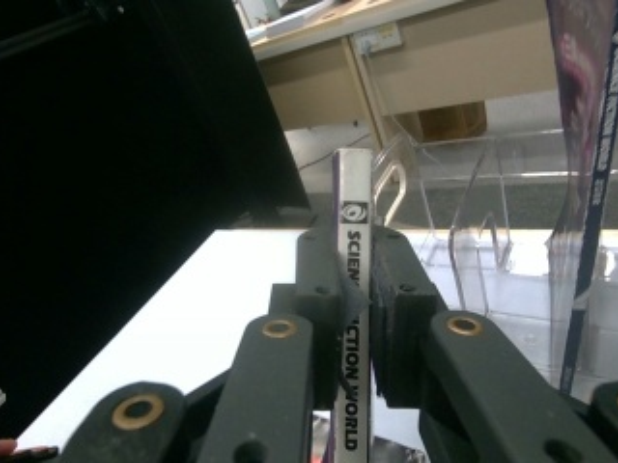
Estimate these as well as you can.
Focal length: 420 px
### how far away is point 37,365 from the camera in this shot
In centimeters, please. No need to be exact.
About 120 centimeters from the camera.

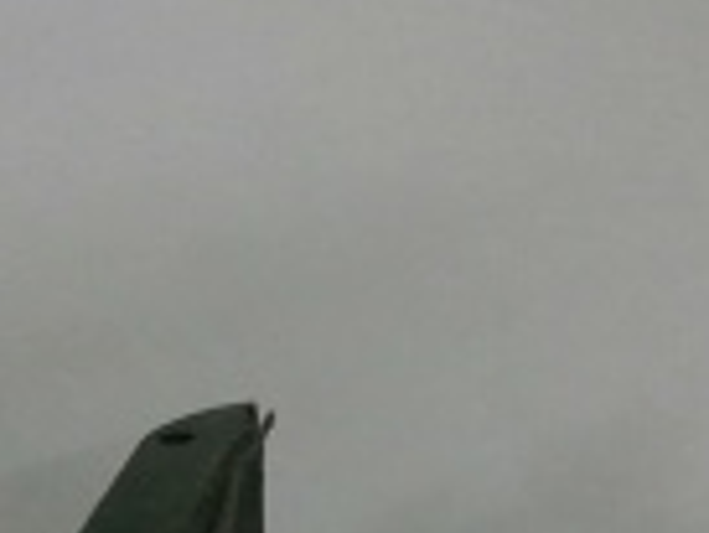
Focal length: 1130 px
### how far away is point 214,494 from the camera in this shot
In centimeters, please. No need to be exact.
About 8 centimeters from the camera.

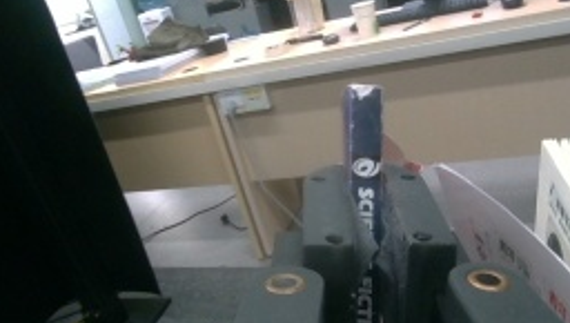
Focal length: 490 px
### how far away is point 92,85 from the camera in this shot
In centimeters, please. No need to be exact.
About 185 centimeters from the camera.

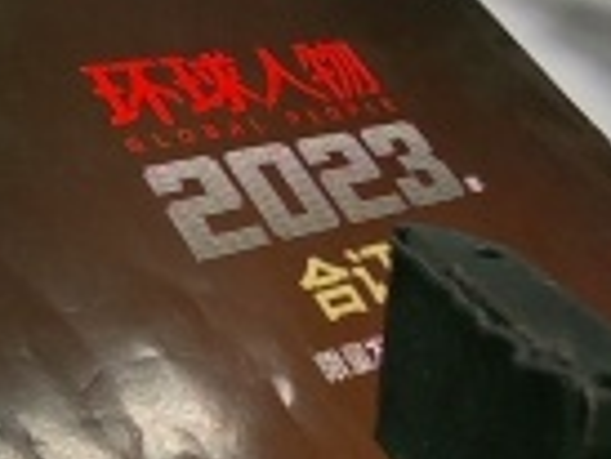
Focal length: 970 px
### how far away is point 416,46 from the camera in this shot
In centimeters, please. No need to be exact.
About 26 centimeters from the camera.

